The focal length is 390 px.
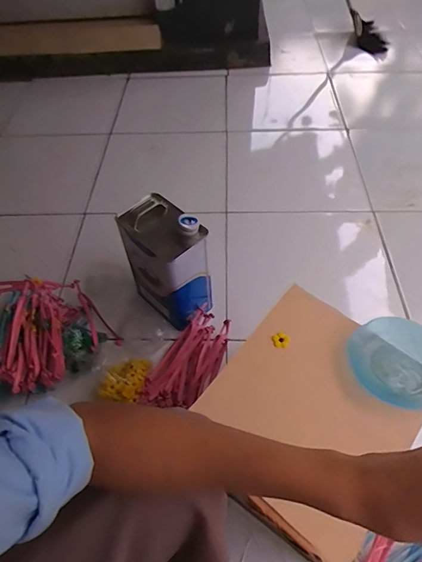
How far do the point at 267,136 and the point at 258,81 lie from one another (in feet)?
0.913

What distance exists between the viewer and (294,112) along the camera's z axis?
1.751 m

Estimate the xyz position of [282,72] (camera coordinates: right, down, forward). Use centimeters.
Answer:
(28.1, -82.1, 153.1)

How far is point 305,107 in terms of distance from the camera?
5.761 ft

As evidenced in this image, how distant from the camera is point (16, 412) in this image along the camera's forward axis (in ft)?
3.221

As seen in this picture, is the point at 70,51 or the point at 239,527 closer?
the point at 239,527

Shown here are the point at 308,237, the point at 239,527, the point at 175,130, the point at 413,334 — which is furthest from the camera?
the point at 175,130

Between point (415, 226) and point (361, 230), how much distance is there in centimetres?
16.7

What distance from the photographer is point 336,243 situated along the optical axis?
0.988 meters

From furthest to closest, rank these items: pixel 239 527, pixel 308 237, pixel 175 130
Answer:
pixel 175 130 > pixel 308 237 > pixel 239 527

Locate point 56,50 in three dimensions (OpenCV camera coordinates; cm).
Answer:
(-52.4, -78.3, 131.7)

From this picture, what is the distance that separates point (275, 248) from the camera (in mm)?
1009

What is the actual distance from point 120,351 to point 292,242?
510mm

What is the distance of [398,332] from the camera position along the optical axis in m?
0.531

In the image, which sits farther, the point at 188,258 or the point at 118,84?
the point at 118,84

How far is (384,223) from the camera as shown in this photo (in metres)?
1.046

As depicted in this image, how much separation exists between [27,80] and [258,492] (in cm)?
152.7

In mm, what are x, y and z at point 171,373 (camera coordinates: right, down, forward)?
(-75, 176, 739)

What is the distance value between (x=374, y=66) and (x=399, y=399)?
153.7 centimetres

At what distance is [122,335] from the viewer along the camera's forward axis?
32.13 inches

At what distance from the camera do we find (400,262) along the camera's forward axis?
1.061m

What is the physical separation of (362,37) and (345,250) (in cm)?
106.0
